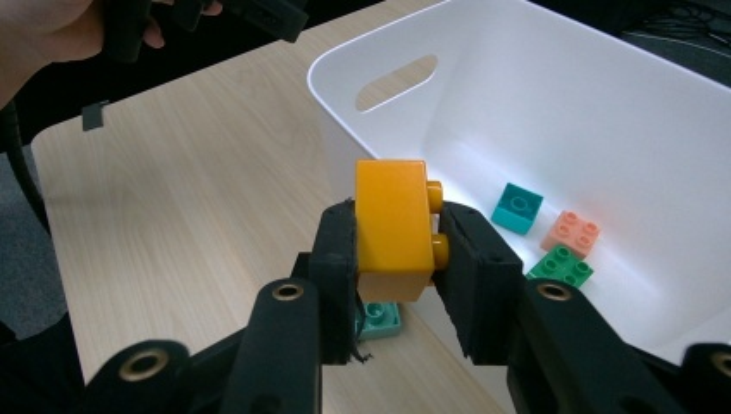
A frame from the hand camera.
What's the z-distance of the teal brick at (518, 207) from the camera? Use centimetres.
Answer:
32.3
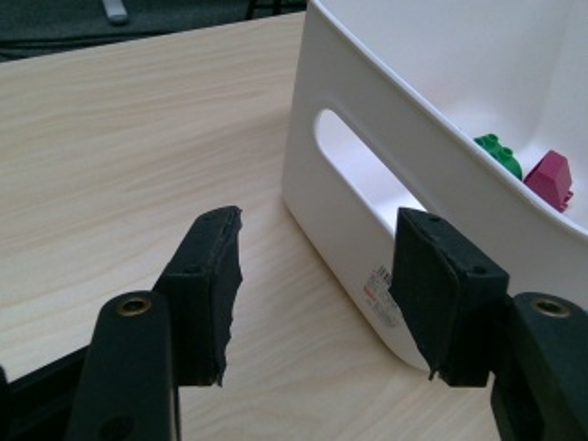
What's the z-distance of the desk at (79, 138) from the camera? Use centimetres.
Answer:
29.6
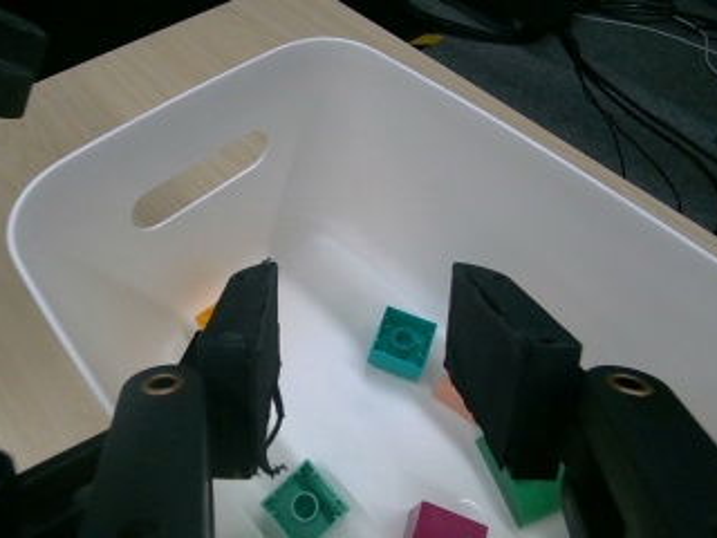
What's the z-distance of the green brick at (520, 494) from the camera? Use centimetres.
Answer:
25.5
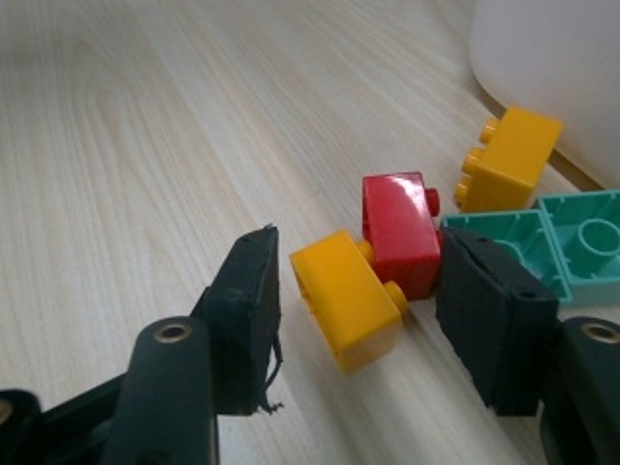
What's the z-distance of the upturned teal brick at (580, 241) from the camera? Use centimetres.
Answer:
12.6
